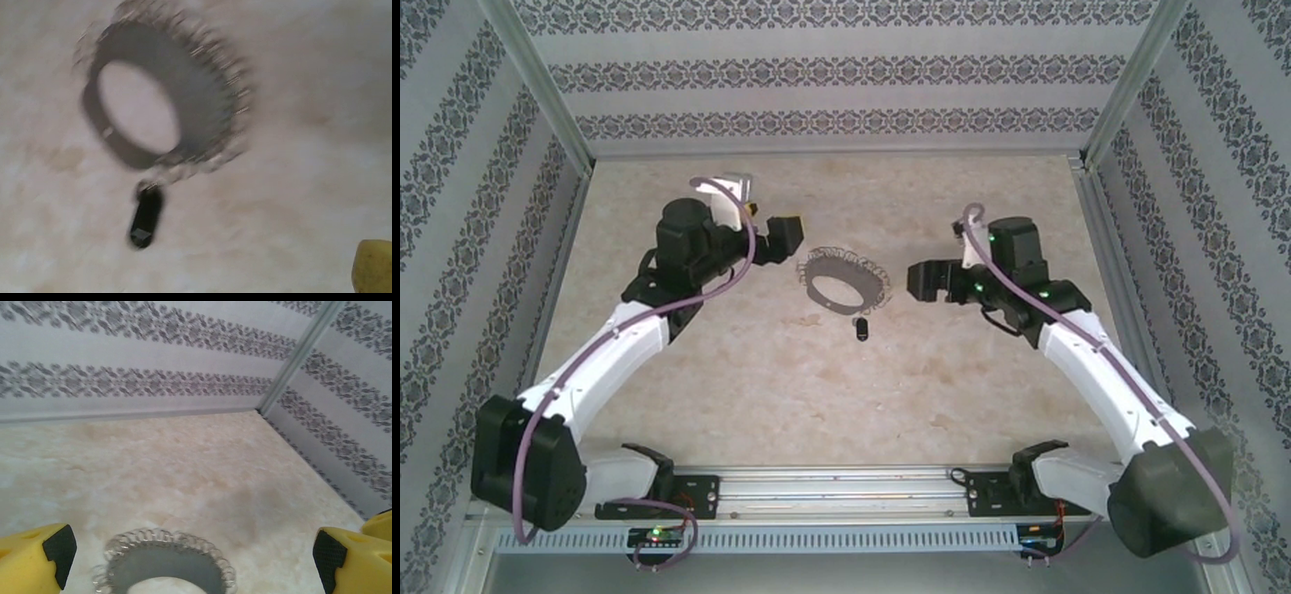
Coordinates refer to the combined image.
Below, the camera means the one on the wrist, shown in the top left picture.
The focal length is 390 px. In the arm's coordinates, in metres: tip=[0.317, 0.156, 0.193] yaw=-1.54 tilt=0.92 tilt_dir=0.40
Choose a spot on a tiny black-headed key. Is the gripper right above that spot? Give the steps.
Tiny black-headed key: at (146, 218)
Spot straight below the gripper: (292, 266)
Error right in the picture ≈ -0.105 m
Error up in the picture ≈ 0.035 m
Picture right, in the arm's axes = (cos(yaw), sin(yaw)) = (cos(-1.54), sin(-1.54)) = (0.031, -1.000)
Picture up, in the arm's axes = (-sin(yaw), cos(yaw)) = (1.000, 0.031)
Move = error right × picture right + error up × picture up = -0.105 × (0.031, -1.000) + 0.035 × (1.000, 0.031) = (0.032, 0.106) m
New position = tip + move = (0.317, 0.156) + (0.032, 0.106) = (0.349, 0.262) m
Distance to move = √(0.032² + 0.106²) = 0.111 m
Lined up (within 0.02 m)? 0.111 ≥ 0.02, so no
